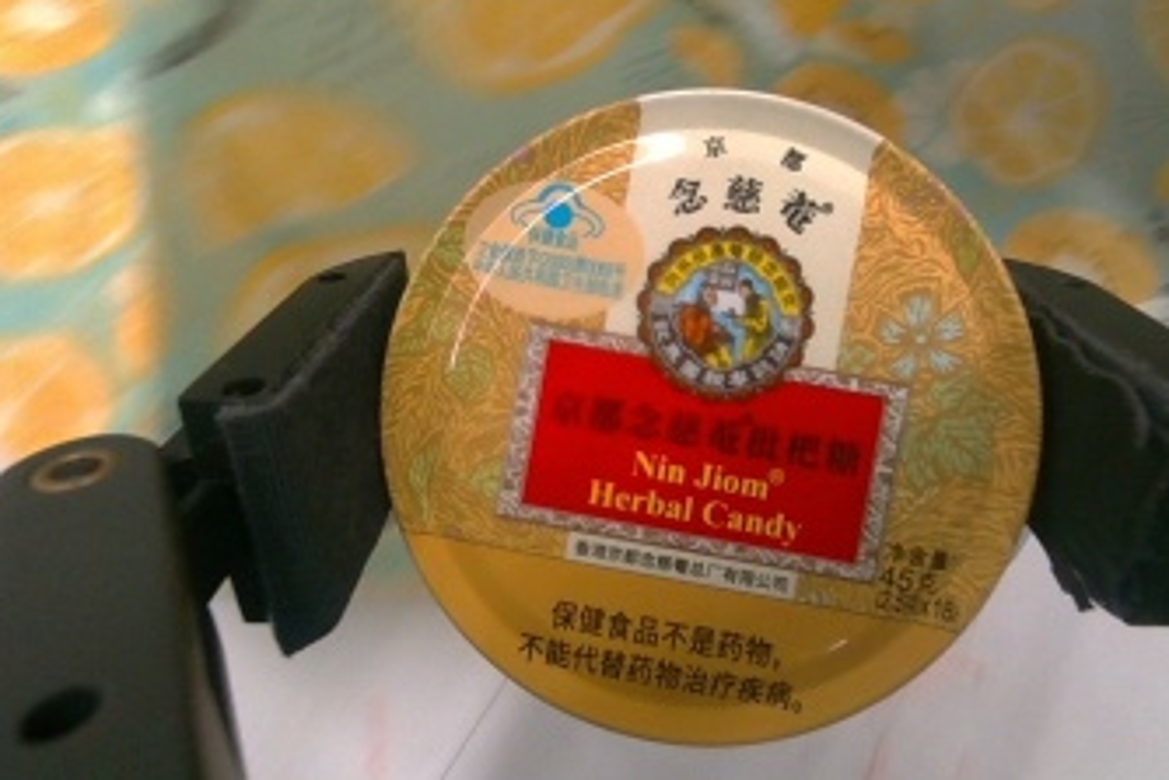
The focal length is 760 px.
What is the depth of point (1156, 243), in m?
0.244
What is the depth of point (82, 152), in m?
0.234
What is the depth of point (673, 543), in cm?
7.2
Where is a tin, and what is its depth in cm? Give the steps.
Location: (712, 417)
Opposite edges: (386, 417), (1037, 417)
Apparent span = 1037 − 386 = 651 px
Real span ≈ 6.3 cm
Distance = focal length × real span ÷ apparent span = 760 × 6.3 ÷ 651 = 7.4 cm
